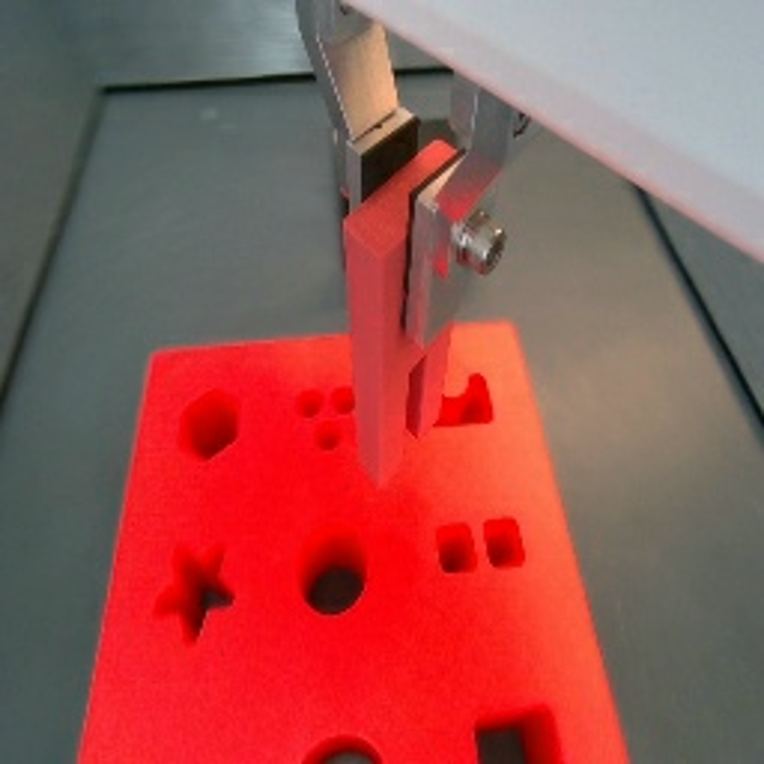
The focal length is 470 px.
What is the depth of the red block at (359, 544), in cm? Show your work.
Physical size ≈ 22.5 cm
Edges: (120, 544), (568, 544)
Apparent size = 568 - 120 = 448 px
Depth = focal length * physical size / apparent size = 470 * 22.5 / 448 = 23.6 cm
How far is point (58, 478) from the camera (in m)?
0.301
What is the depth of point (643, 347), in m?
0.359
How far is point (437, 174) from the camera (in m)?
0.129
